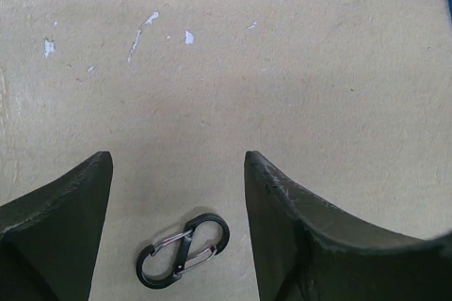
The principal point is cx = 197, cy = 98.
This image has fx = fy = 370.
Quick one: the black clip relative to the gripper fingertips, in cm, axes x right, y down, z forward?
(-1.2, 6.8, 3.5)

